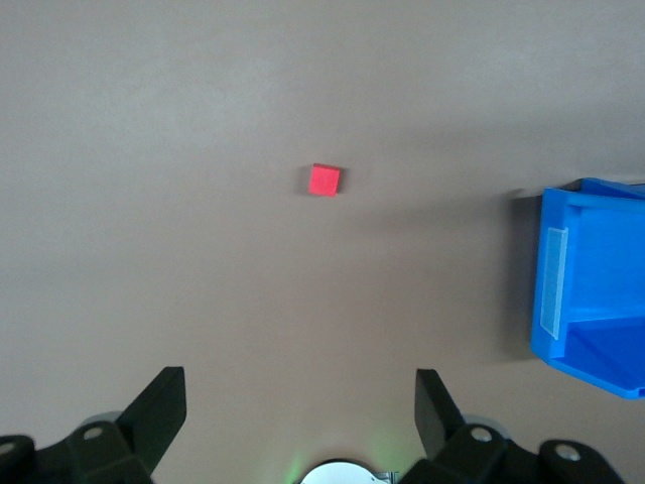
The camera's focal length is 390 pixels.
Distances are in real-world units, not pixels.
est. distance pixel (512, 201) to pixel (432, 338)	233 mm.
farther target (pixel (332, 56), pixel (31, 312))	Pixel (31, 312).
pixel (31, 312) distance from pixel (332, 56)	582 mm.
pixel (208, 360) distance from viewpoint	617 mm.
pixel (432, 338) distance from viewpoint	602 mm.
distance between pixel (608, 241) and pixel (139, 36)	690 mm.
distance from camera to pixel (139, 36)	483 mm.
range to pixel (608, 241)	554 mm.
